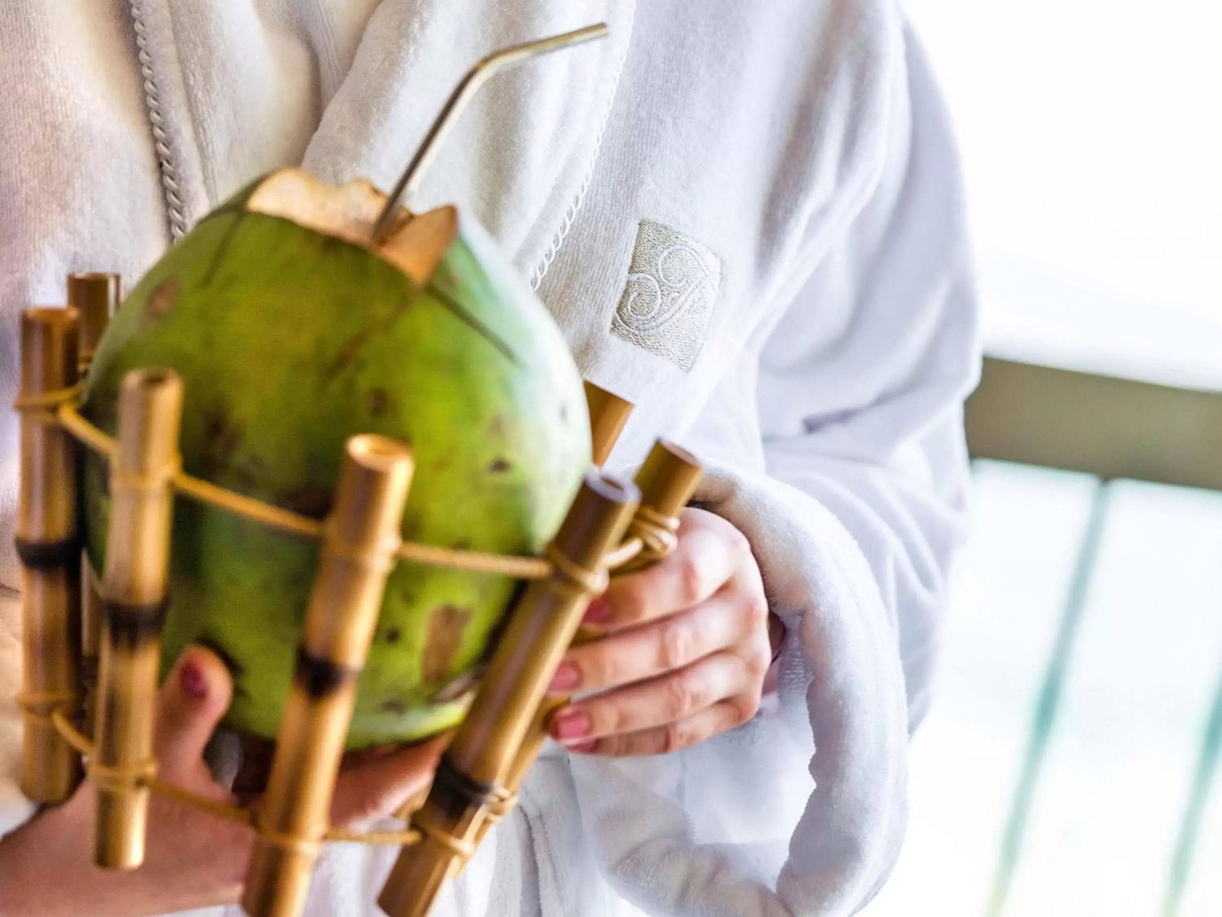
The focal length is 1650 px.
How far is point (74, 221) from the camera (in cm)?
73.7
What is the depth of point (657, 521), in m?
0.571
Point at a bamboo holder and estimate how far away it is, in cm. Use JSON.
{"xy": [133, 611], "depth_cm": 49.1}
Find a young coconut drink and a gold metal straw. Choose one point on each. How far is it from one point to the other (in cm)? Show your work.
Young coconut drink: pixel (323, 384), depth ≈ 50.4 cm
Gold metal straw: pixel (457, 110), depth ≈ 52.6 cm
Offset across the image ≈ 9.6 cm
Depth offset = 52.6 - 50.4 = 2.2 cm
Total distance = √(offset across the image² + depth offset²) = √(9.6² + 2.2²) = 9.8 cm
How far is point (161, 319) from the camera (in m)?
0.524
